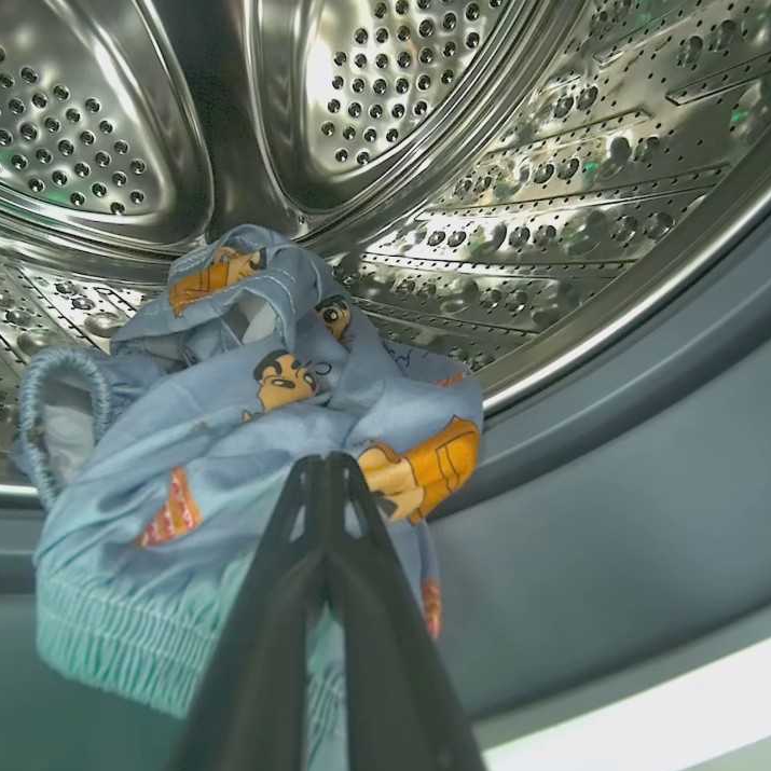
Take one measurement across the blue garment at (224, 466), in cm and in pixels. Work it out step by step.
True size ≈ 12.3 cm
Endpoints: (45, 524), (478, 386)
Size in pixels = √((478 − 45)² + (524 − 386)²) = 454 px
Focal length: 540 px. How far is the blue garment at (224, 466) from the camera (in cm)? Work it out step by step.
Depth = focal length × true size / size in pixels = 540 × 12.3 / 454 = 14.6 cm
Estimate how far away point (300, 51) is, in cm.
35.3
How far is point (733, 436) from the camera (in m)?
0.126
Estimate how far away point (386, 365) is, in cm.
18.2
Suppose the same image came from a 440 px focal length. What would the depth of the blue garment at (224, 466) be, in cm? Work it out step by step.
Depth = focal length × true size / size in pixels = 440 × 12.3 / 454 = 11.9 cm
